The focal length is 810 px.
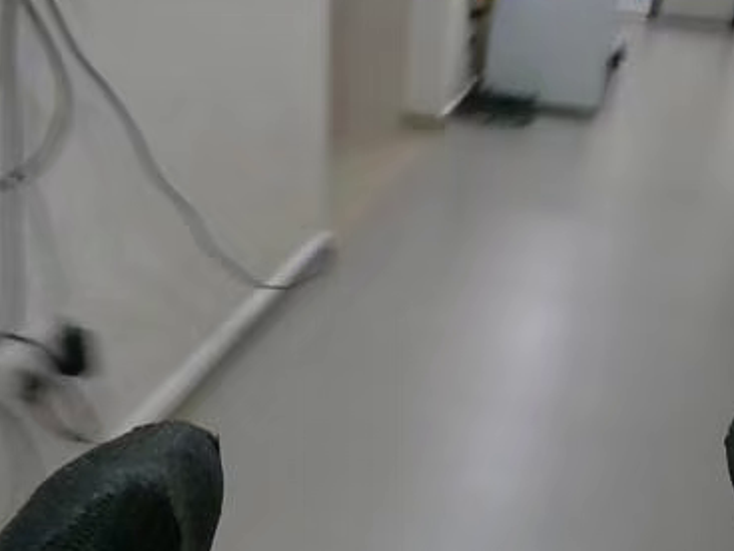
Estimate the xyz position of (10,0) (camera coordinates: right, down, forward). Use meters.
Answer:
(-0.361, -0.277, 0.871)

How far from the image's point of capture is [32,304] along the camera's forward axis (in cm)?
100.0

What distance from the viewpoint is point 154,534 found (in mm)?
81

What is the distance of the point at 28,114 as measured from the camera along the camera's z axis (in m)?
0.933

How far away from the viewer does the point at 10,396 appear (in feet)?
3.242

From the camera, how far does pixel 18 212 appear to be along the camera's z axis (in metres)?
0.953

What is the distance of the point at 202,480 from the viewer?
0.314 ft

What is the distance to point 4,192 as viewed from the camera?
0.924 m

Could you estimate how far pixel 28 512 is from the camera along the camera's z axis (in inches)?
3.19

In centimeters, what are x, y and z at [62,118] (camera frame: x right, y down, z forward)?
(-35.6, -18.1, 98.9)

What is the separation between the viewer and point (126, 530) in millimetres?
76
